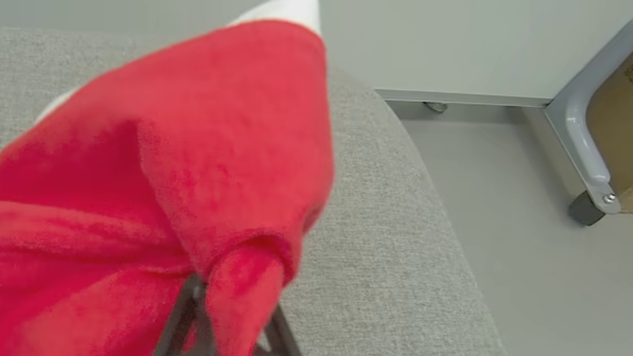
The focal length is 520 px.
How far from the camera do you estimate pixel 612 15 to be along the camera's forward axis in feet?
2.457

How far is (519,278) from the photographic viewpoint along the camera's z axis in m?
0.737

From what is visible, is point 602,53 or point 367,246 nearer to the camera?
point 367,246

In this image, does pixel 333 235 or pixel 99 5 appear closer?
pixel 333 235

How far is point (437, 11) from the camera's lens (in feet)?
2.170

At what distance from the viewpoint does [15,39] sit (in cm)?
22.7

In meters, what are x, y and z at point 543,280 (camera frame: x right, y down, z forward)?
(0.294, 0.138, 0.746)

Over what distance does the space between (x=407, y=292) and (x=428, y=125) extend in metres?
0.653

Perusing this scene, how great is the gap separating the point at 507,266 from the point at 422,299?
0.552 metres

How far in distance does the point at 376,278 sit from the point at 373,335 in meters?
0.027

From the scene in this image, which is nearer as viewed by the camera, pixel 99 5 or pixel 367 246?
pixel 367 246

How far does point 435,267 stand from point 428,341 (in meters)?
0.040

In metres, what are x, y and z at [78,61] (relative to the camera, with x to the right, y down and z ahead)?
(-0.109, -0.055, 0.234)

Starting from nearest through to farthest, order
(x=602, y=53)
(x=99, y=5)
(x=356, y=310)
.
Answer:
(x=356, y=310) → (x=99, y=5) → (x=602, y=53)

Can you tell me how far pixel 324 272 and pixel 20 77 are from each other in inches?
6.15

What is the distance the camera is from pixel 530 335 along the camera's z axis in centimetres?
68.8

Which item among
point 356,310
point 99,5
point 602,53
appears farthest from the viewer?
point 602,53

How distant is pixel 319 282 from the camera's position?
0.696 feet

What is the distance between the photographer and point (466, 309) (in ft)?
0.794

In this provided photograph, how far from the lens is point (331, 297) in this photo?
211 mm

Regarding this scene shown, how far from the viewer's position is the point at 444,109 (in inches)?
34.39

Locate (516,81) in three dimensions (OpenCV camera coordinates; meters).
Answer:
(0.271, -0.131, 0.814)

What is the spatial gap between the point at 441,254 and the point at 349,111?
91mm
